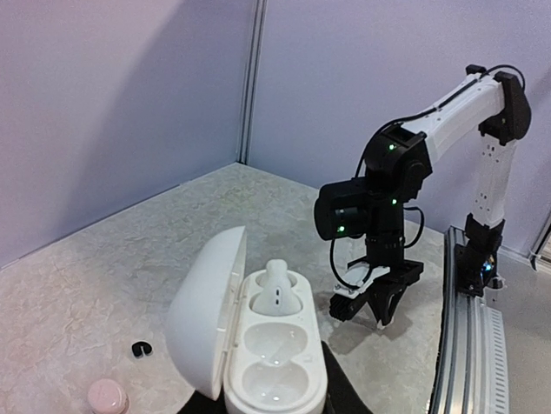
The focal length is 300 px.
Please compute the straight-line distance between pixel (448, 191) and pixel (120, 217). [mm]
Approx. 865 mm
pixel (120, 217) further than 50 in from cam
Nope
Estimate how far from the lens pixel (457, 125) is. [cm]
Approx. 34.0 cm
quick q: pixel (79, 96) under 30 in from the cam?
Yep
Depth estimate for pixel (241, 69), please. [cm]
Approx. 87.9 cm
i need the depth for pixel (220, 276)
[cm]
Approx. 7.2 cm
